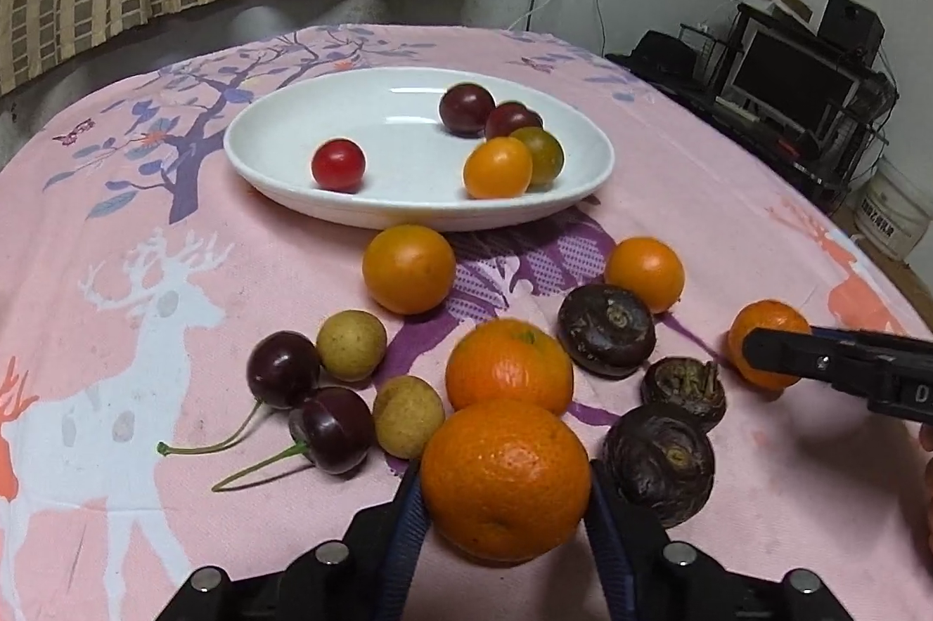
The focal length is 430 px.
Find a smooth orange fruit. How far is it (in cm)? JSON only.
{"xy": [409, 269], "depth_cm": 16.0}
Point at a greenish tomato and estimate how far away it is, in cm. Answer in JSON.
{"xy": [543, 153], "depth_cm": 22.8}
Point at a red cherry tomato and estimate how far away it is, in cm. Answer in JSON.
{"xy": [339, 165], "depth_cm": 19.9}
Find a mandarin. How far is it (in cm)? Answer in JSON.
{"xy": [505, 481], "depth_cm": 9.8}
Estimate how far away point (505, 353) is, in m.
0.130
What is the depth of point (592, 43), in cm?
108.4
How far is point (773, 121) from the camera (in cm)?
110.9
